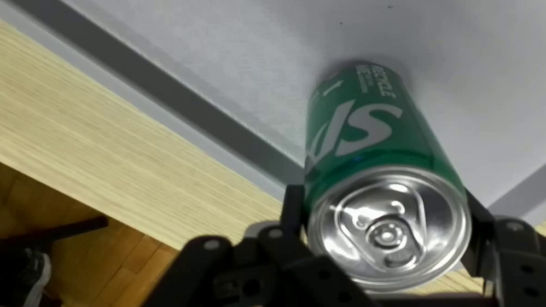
In this image, is the point at (60, 197) over 240 cm away from the camera? Yes or no? Answer: No
Camera-to-point at (24, 96) range, in centimetres? Answer: 24.9
What's the straight distance from the point at (24, 96) over to the point at (283, 135), in centimetres? Answer: 15.6
